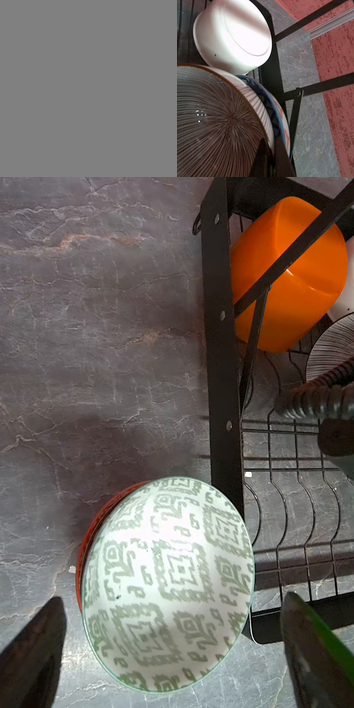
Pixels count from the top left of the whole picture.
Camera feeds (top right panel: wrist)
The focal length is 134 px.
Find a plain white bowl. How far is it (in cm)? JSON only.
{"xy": [233, 33], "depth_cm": 15.7}
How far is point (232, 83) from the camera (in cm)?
8.0
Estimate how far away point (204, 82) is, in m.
0.119
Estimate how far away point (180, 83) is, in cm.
11.1
